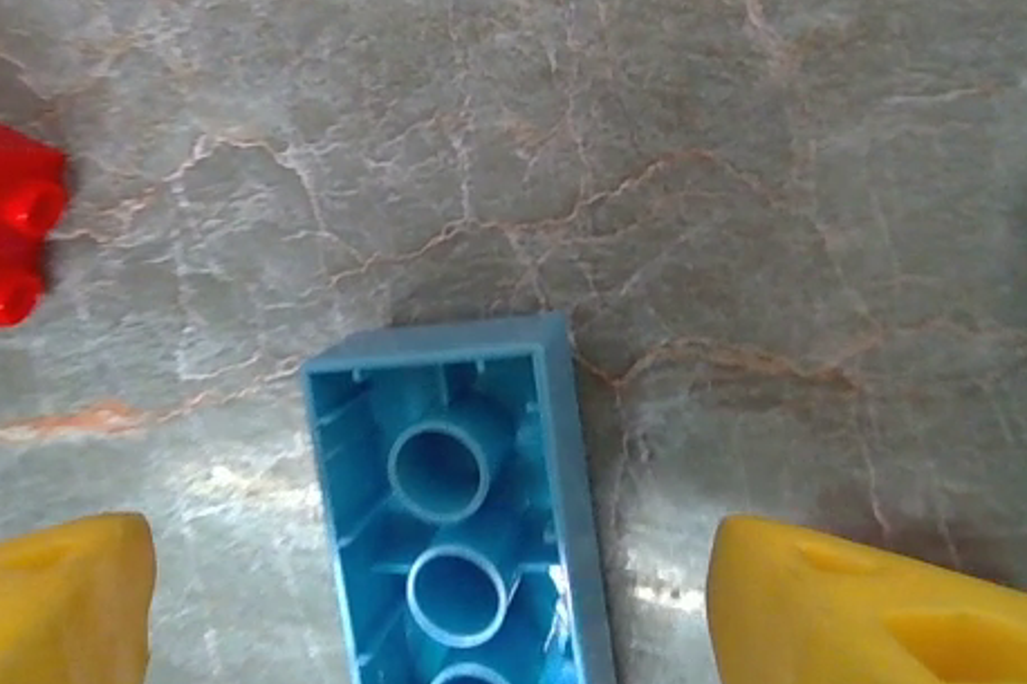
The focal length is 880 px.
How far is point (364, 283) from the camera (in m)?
0.133
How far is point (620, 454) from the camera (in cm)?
12.5
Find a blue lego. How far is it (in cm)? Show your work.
Pixel: (449, 449)
Opposite edges: (338, 575), (595, 538)
Apparent size = √((595 − 338)² + (575 − 538)²) = 260 px
Actual size ≈ 3.4 cm
Distance from the camera = focal length × actual size / apparent size = 880 × 3.4 / 260 = 11.5 cm
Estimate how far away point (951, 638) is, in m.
0.071
